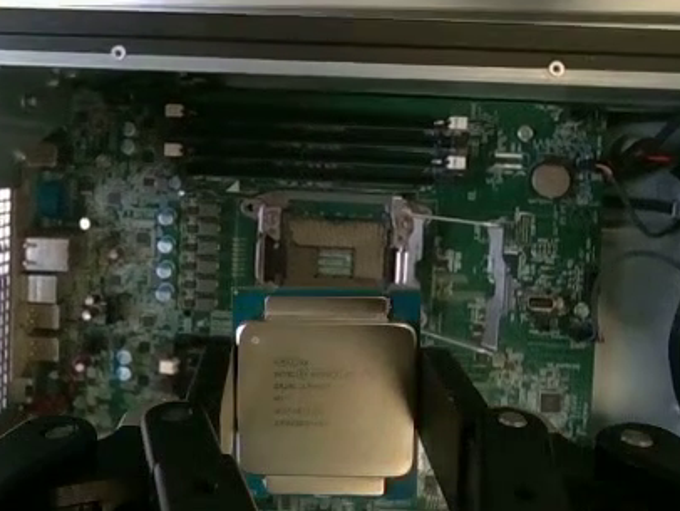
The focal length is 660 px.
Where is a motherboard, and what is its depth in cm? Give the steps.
Location: (196, 210)
Endpoints: (23, 250), (596, 272)
Size in pixels = √((596 − 23)² + (272 − 250)²) = 573 px
Real size ≈ 30.4 cm
Distance = focal length × real size / size in pixels = 660 × 30.4 / 573 = 35.0 cm
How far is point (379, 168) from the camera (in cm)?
35.7
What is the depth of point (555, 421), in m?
0.36
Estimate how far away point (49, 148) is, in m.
0.35
